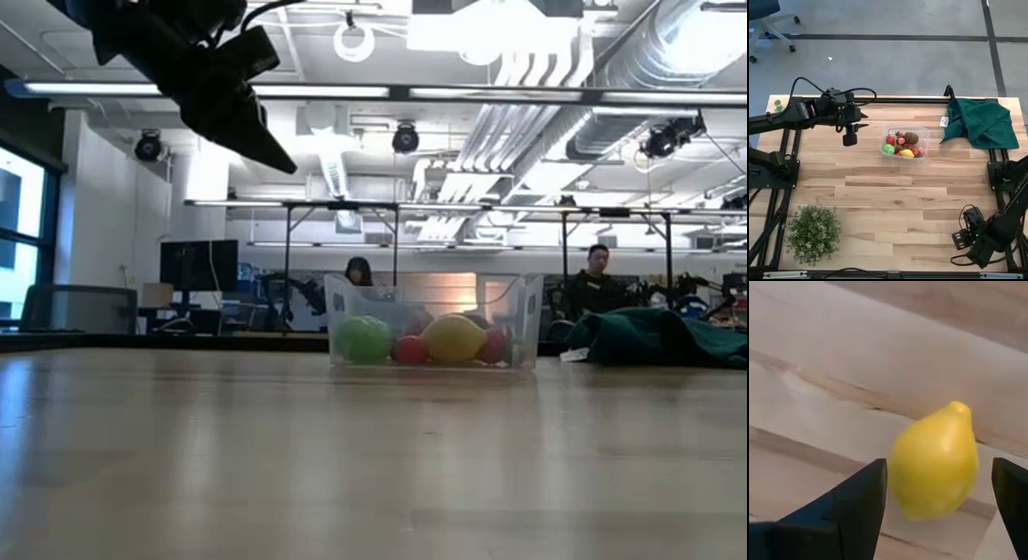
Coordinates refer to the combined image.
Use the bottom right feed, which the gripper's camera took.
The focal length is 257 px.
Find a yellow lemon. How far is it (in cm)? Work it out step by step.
Location: (932, 472)
Edges: (924, 417), (942, 516)
Size in pixels = √((942 - 924)² + (516 - 417)²) = 101 px
True size ≈ 5.0 cm
Depth = focal length × true size / size in pixels = 257 × 5.0 / 101 = 12.7 cm
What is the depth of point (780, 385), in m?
0.148
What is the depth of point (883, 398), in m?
0.146
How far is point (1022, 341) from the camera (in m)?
0.131
